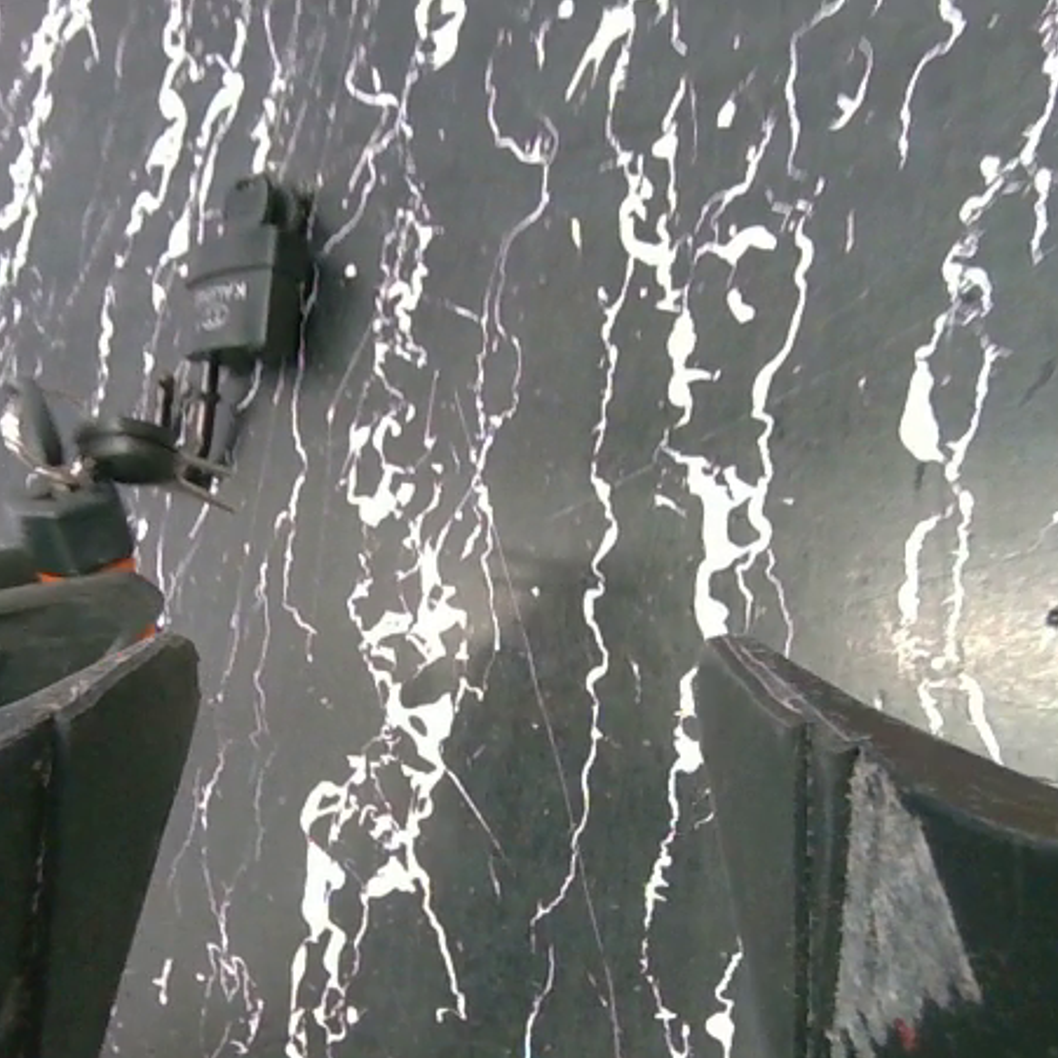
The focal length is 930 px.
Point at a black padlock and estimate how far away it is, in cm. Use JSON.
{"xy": [249, 263], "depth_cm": 35.9}
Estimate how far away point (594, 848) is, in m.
0.26
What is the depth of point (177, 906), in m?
0.35
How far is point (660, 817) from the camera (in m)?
0.26
